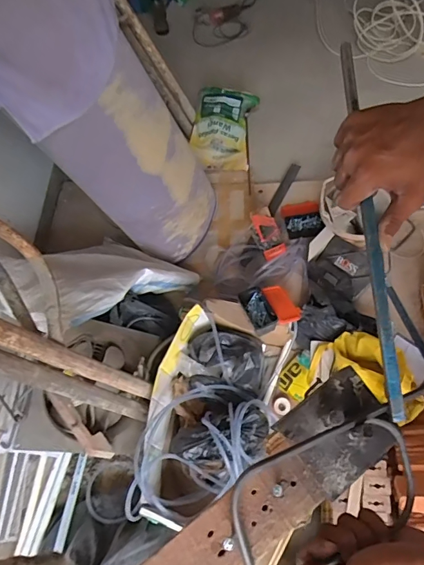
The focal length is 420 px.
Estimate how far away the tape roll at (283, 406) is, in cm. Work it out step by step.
Edge pixels: (281, 396), (281, 416)
Real span ≈ 6.2 cm
Apparent span = 416 - 396 = 20 px
Depth = focal length * real span / apparent span = 420 * 6.2 / 20 = 130.2 cm
